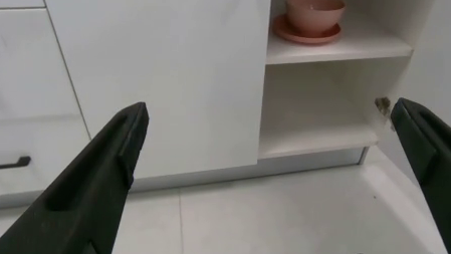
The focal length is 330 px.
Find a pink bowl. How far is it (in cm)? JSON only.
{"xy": [304, 11], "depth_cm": 76.1}
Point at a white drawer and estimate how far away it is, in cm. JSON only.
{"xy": [50, 141], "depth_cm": 71.8}
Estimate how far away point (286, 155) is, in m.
0.93
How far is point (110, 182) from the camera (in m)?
0.10
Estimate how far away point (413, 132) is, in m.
0.12
